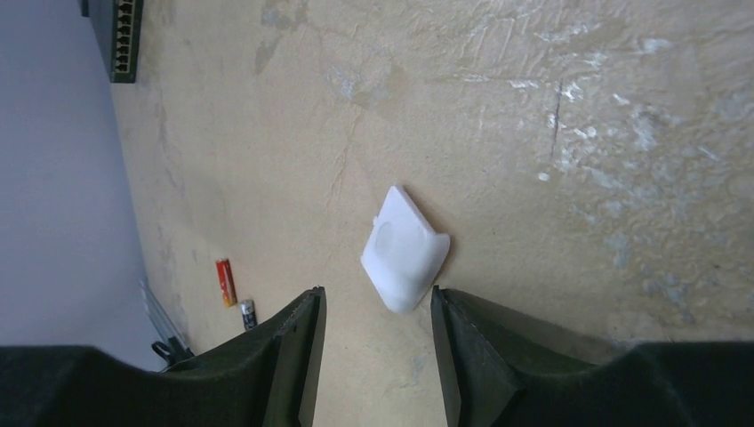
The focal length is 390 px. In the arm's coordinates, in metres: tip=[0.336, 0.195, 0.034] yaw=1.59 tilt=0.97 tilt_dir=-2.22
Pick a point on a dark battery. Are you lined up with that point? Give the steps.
Dark battery: pixel (247, 304)
Spot straight below the gripper: (409, 275)
Gap right in the image ~ -0.182 m
Gap up in the image ~ -0.087 m
Image right, in the arm's axes = (cos(yaw), sin(yaw)) = (cos(1.59), sin(1.59)) = (-0.019, 1.000)
Image up, in the arm's axes = (-sin(yaw), cos(yaw)) = (-1.000, -0.019)
Move = gap right * image right + gap up * image up = -0.182 * (-0.019, 1.000) + (-0.087) * (-1.000, -0.019) = (0.090, -0.180) m
Target = tip + move = (0.336, 0.195) + (0.090, -0.180) = (0.426, 0.015) m
Length of the move = sqrt(0.090**2 + (-0.180)**2) = 0.201 m
Lined up (within 0.02 m)? 0.201 >= 0.02, so no
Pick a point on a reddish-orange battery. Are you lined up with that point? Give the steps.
Reddish-orange battery: pixel (223, 264)
Spot straight below the gripper: (409, 275)
Gap right in the image ~ -0.224 m
Gap up in the image ~ -0.065 m (as if seen from straight overhead; perspective puts the point's pixel above the landing spot)
Image right, in the arm's axes = (cos(yaw), sin(yaw)) = (cos(1.59), sin(1.59)) = (-0.019, 1.000)
Image up, in the arm's axes = (-sin(yaw), cos(yaw)) = (-1.000, -0.019)
Move = gap right * image right + gap up * image up = -0.224 * (-0.019, 1.000) + (-0.065) * (-1.000, -0.019) = (0.069, -0.223) m
Target = tip + move = (0.336, 0.195) + (0.069, -0.223) = (0.405, -0.028) m
Length of the move = sqrt(0.069**2 + (-0.223)**2) = 0.233 m
Lined up (within 0.02 m)? 0.233 >= 0.02, so no
